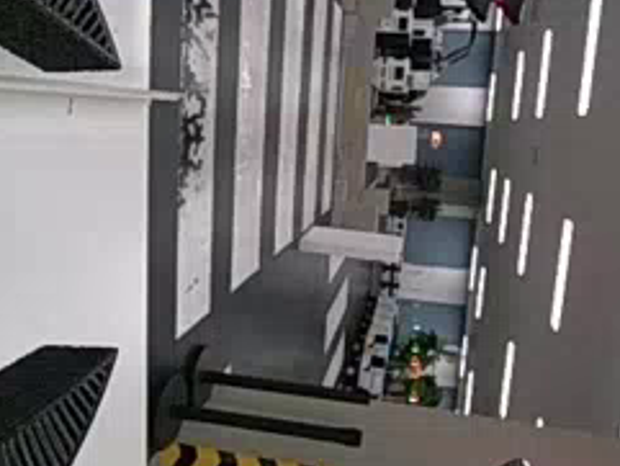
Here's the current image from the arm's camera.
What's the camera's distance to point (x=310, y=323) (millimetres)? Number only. 5944
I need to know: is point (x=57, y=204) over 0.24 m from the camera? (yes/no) Yes.
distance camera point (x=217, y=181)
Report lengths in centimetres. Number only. 289.3
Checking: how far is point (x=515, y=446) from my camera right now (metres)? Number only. 2.752
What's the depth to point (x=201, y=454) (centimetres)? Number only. 253.1
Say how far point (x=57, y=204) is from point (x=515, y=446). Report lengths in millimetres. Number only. 2794
